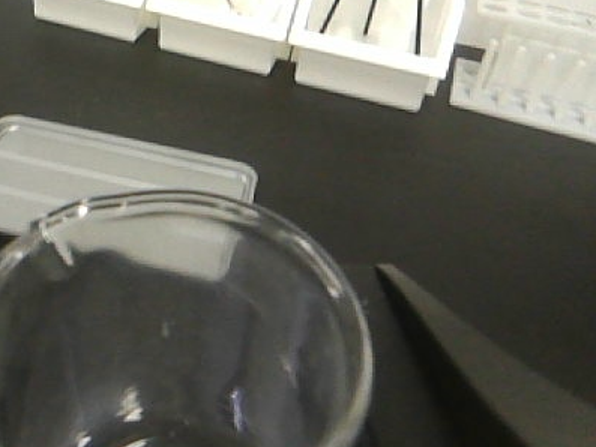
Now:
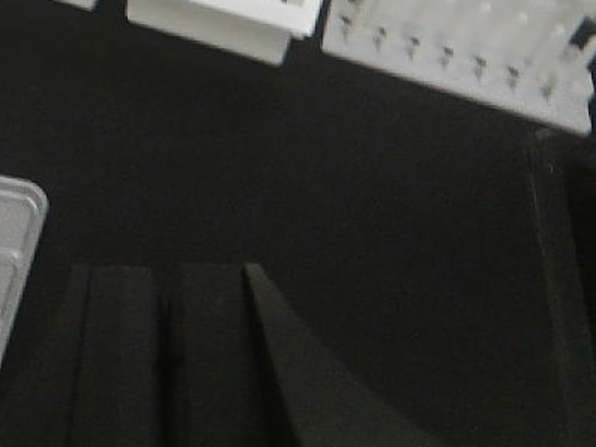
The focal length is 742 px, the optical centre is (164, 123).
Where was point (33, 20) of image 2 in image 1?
[227, 80]
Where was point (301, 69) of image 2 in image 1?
[434, 116]
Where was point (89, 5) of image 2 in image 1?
[267, 71]
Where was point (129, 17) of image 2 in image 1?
[297, 79]
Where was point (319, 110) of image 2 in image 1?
[451, 140]
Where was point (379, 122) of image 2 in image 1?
[502, 150]
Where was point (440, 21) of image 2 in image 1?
[546, 82]
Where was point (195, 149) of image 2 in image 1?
[357, 158]
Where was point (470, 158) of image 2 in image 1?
[581, 176]
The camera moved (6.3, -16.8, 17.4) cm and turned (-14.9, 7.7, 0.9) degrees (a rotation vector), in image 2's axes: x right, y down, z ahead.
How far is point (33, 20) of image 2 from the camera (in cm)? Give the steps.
Same point in image 1: (227, 80)
Lens distortion: small
Without the rotation = (227, 80) rotated by (14.9, -7.7, -0.9) degrees = (125, -121)
Shift in y = -121 - 20 = -141 px
Pixels from centre = -121 - 123 = -244 px
Depth = (focal length * move down - pixels from centre * move ahead) / shift = (742 * (-16.8) - (-244) * 17.4) / (-141) = (-12465.6 - (-4245.6)) / (-141) = -8220 / (-141) = 58.3 cm
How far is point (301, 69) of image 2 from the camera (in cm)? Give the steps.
Same point in image 1: (434, 116)
Lens distortion: small
Without the rotation = (434, 116) rotated by (14.9, -7.7, -0.9) degrees = (331, -82)
Shift in y = -82 - 69 = -151 px
Pixels from centre = -82 - 123 = -205 px
Depth = (focal length * move down - pixels from centre * move ahead) / shift = (742 * (-16.8) - (-205) * 17.4) / (-151) = (-12465.6 - (-3567)) / (-151) = -8898.6 / (-151) = 58.9 cm
